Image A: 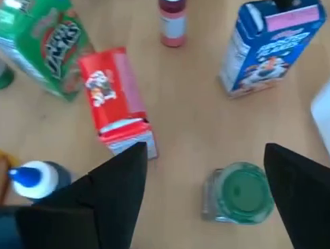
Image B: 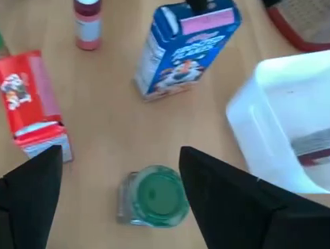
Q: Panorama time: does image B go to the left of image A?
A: no
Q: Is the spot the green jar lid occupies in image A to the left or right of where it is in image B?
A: right
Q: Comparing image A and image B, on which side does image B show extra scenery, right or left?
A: right
